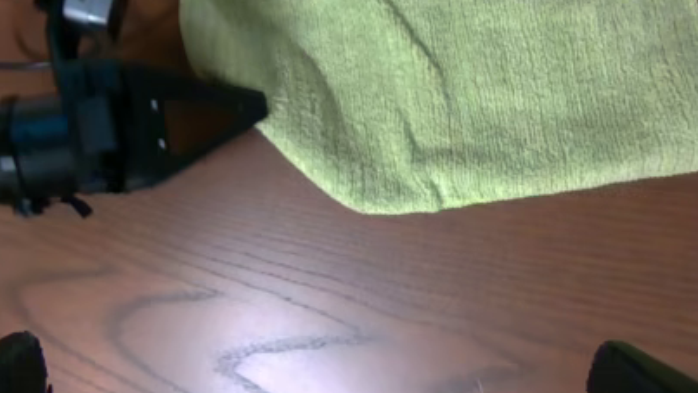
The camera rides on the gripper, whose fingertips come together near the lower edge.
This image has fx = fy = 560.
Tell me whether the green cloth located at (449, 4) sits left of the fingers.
no
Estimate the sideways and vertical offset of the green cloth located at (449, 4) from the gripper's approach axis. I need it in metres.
0.079 metres right, 0.025 metres up
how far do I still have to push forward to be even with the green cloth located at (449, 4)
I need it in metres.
0.272 metres
